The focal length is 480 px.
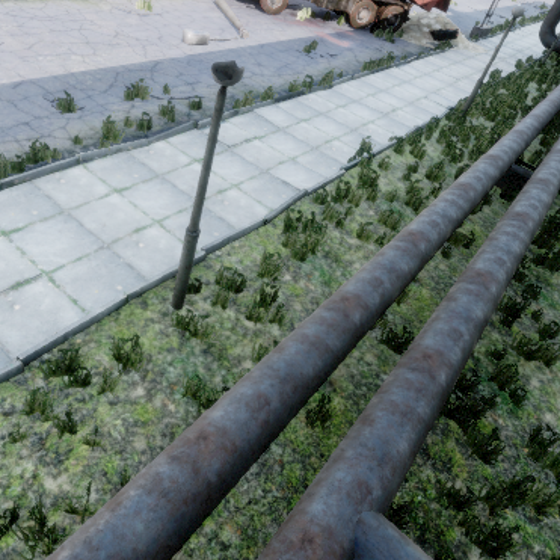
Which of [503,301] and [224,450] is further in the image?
[503,301]

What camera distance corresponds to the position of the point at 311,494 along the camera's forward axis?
4044 millimetres

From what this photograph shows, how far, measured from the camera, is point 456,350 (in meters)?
5.57

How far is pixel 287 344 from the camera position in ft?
16.3

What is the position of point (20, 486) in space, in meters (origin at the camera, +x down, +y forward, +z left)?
(1.87, 4.49, 2.39)

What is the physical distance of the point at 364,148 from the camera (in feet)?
38.3

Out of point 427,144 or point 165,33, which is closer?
point 427,144

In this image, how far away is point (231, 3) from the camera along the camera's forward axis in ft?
63.1

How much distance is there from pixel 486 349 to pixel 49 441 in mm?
6114

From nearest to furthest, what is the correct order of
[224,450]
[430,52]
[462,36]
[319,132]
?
[224,450] → [319,132] → [430,52] → [462,36]

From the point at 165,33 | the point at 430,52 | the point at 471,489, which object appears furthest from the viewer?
the point at 430,52

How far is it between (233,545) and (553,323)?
658 cm

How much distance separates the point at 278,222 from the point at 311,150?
10.7 ft

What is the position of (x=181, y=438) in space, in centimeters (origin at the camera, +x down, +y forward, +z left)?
(125, 401, 81)

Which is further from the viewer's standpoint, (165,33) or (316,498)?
(165,33)

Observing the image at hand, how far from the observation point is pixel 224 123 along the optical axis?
10880 mm

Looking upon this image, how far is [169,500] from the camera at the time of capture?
3.57m

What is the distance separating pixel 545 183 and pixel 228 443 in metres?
8.62

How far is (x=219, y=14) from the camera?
1763cm

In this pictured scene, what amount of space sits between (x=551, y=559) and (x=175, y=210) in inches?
257

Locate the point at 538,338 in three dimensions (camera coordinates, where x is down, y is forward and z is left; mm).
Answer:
(873, 8253, -4067)

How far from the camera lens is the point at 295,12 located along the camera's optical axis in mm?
20831

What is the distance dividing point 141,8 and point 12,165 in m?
11.1
